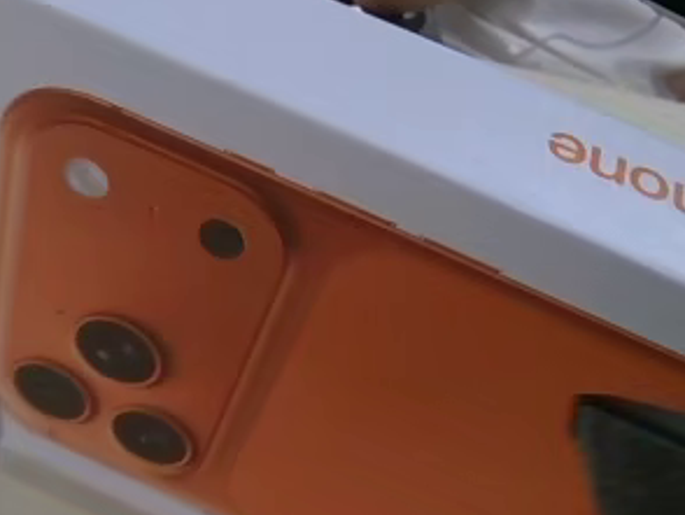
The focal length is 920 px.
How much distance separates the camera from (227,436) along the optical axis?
0.172 m

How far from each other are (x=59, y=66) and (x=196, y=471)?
0.272 feet

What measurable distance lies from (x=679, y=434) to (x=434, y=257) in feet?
0.195

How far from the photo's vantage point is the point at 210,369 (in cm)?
16.5

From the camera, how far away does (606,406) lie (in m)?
0.104

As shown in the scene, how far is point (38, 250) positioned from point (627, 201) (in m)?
0.097

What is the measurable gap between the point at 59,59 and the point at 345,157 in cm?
4.7

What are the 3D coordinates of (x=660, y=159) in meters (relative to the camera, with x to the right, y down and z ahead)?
(0.050, -0.015, 0.157)

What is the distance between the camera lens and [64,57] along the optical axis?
0.457 feet

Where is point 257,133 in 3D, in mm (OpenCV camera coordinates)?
(-13, -18, 138)

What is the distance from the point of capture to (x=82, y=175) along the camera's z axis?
0.491 ft

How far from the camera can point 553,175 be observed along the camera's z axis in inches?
5.62

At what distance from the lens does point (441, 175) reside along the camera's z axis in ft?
0.444

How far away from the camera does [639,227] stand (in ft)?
0.459

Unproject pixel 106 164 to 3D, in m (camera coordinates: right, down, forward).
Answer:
(-0.038, -0.015, 0.148)

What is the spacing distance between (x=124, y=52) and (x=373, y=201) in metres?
0.043

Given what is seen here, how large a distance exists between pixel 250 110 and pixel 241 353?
4.6 centimetres

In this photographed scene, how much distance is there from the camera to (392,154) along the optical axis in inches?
5.33
